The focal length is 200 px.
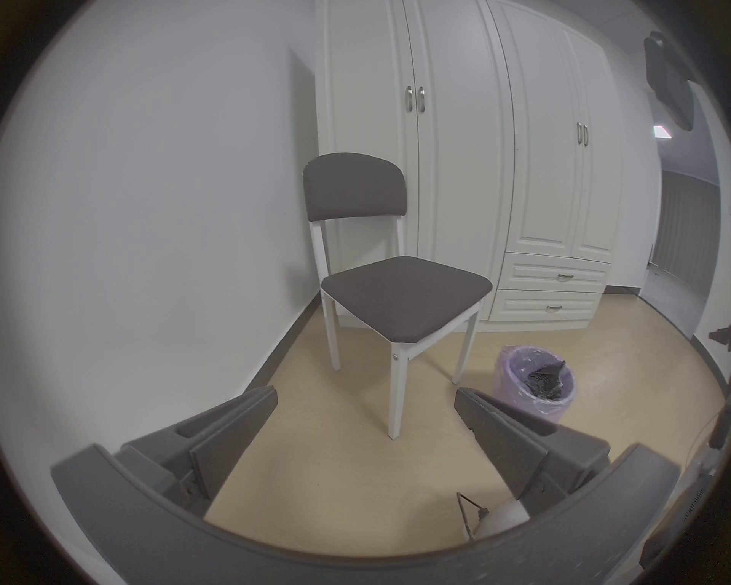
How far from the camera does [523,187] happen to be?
616 millimetres

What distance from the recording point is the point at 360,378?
0.763 m

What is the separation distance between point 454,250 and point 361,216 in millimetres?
437

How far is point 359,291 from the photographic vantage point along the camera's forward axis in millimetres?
484

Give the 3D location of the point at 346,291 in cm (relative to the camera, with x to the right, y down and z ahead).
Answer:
(-4.6, -0.3, 48.7)

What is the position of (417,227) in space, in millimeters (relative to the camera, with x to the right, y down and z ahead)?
(216, -272, 778)

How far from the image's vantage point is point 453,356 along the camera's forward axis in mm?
837

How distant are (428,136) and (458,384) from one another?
971 mm

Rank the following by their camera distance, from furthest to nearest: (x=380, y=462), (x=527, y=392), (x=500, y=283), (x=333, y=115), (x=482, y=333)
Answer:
(x=482, y=333), (x=500, y=283), (x=333, y=115), (x=380, y=462), (x=527, y=392)

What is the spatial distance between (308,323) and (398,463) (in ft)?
2.867

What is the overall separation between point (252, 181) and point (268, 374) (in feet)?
2.563

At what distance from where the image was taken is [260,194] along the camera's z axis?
2.232 feet

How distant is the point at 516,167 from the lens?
0.588 metres

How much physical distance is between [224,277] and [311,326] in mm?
632

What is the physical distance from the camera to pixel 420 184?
2.292ft

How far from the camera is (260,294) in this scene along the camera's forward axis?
734 millimetres

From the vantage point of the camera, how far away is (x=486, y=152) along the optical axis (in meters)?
0.589

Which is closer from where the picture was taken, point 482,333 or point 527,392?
point 527,392

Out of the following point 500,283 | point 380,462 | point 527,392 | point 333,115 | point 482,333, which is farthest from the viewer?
point 482,333

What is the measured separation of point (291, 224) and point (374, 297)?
0.713 metres

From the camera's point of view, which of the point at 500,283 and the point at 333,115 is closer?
the point at 333,115

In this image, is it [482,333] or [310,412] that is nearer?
[310,412]

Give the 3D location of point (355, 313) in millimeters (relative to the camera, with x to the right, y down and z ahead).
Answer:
(-20, 44, 430)
